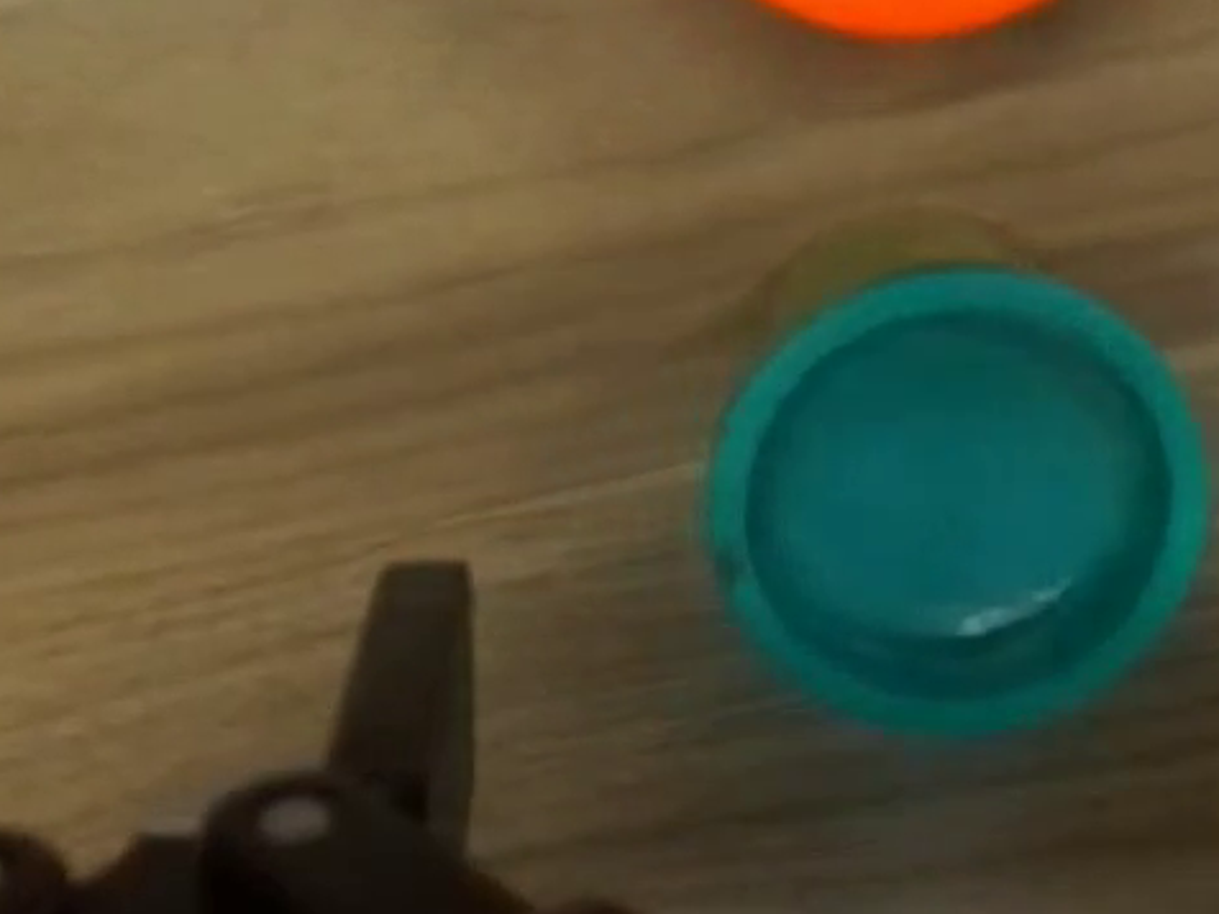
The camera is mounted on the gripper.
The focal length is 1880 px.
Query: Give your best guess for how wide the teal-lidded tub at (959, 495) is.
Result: About 2.2 inches.
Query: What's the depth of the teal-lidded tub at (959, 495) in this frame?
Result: About 8.6 inches.
